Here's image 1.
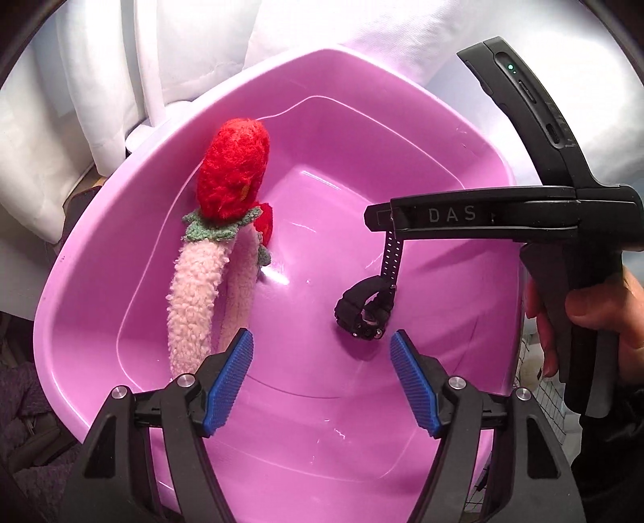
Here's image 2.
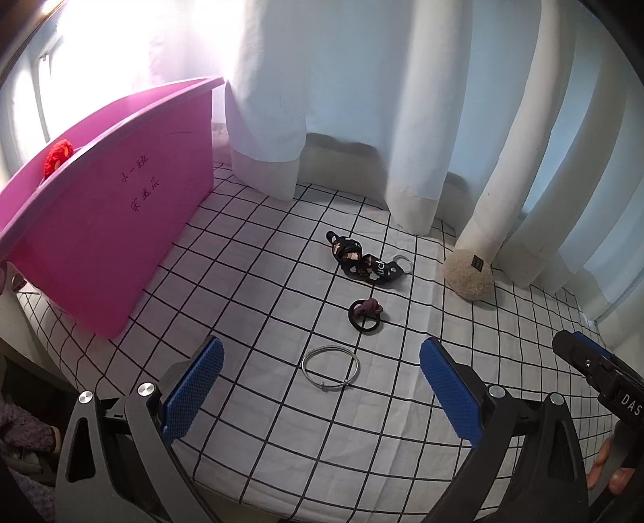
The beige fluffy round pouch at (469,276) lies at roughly 27.3 centimetres from the camera.
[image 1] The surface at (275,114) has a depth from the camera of 19.0 centimetres.
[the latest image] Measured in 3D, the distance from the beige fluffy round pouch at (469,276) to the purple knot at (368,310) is 14.2 centimetres.
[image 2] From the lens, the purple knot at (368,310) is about 25.5 centimetres away.
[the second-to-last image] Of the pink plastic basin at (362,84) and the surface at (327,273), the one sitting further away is the surface at (327,273).
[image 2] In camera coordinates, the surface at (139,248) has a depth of 21.9 centimetres.
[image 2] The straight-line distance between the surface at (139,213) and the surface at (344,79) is 31.6 centimetres.
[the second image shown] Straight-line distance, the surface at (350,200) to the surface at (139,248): 31.3 centimetres.
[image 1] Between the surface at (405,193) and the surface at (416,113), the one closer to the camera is the surface at (416,113).
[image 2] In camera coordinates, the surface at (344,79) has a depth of 27.6 centimetres.
